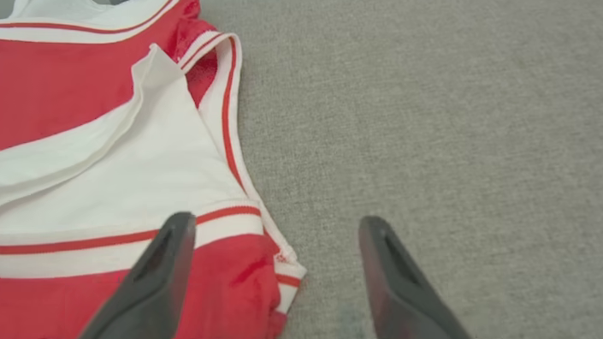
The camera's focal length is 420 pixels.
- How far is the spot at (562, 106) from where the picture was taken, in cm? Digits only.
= 20.1
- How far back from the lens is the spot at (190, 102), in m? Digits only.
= 0.207
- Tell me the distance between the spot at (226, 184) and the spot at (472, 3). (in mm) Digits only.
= 189
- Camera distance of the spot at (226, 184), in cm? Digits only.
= 16.8
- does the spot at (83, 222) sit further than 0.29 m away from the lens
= No
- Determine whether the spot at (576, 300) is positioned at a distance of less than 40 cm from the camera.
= Yes
